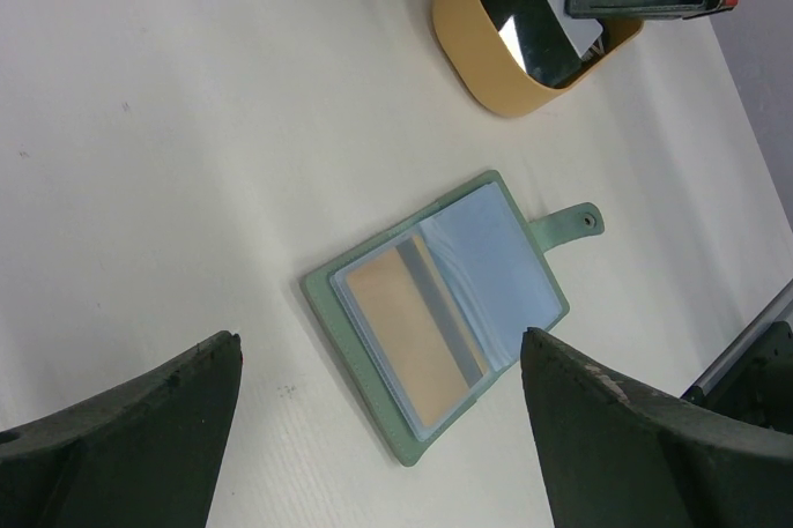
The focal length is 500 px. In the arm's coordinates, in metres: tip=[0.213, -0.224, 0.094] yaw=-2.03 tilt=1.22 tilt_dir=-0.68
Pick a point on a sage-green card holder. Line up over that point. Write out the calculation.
Sage-green card holder: pixel (427, 300)
Spot straight below the gripper: (282, 366)
Error right in the picture ≈ 0.074 m
Error up in the picture ≈ 0.036 m
Picture right, in the arm's axes = (cos(yaw), sin(yaw)) = (cos(-2.03), sin(-2.03)) = (-0.443, -0.896)
Picture up, in the arm's axes = (-sin(yaw), cos(yaw)) = (0.896, -0.443)
Move = error right × picture right + error up × picture up = 0.074 × (-0.443, -0.896) + 0.036 × (0.896, -0.443) = (-0.001, -0.082) m
Target = tip + move = (0.213, -0.224) + (-0.001, -0.082) = (0.212, -0.306) m
Length of the move = √((-0.001)² + (-0.082)²) = 0.082 m
Already lined up (within 0.02 m)? 0.082 ≥ 0.02, so no
